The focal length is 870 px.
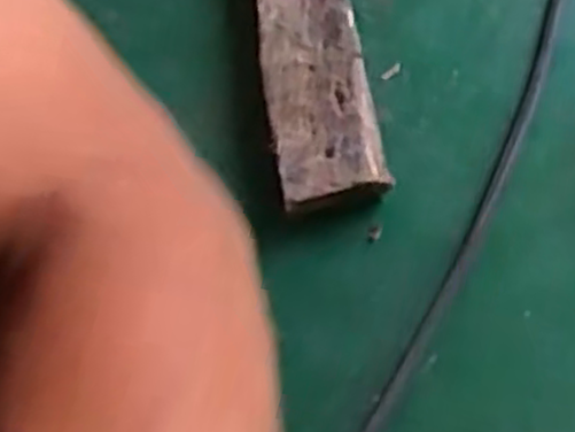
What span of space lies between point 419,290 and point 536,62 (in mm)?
189

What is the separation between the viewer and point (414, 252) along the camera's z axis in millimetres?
606

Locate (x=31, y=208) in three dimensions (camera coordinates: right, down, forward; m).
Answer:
(-0.062, -0.003, 0.229)

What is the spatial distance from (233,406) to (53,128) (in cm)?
8.1

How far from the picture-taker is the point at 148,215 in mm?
235

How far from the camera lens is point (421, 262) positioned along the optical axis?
0.602 meters

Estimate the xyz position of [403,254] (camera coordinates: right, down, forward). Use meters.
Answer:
(0.081, 0.027, 0.606)

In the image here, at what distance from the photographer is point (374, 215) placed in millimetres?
618

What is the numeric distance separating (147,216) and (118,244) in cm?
1.2

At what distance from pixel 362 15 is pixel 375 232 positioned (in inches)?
6.79

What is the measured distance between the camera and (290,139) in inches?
23.92

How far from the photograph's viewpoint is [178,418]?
20.5 centimetres

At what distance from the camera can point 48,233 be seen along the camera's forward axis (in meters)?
0.229

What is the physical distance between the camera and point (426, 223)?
24.04 inches

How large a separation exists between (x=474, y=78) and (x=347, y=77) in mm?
96

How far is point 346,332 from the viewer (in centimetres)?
59.4

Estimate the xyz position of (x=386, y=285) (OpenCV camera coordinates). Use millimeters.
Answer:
(68, 47, 601)
